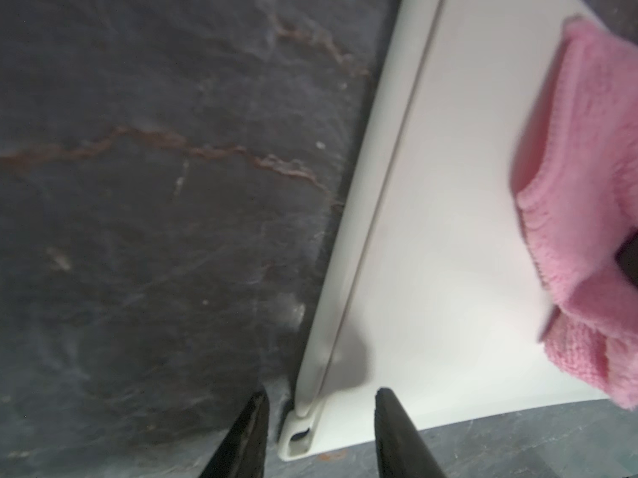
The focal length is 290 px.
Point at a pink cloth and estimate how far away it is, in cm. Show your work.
Location: (630, 165)
Edge pixels: (619, 38), (619, 404)
Apparent size = 404 − 38 = 366 px
True size ≈ 13.0 cm
Depth = focal length × true size ÷ apparent size = 290 × 13.0 ÷ 366 = 10.3 cm
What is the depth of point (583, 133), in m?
0.091
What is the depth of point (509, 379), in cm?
14.2
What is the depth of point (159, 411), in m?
0.083
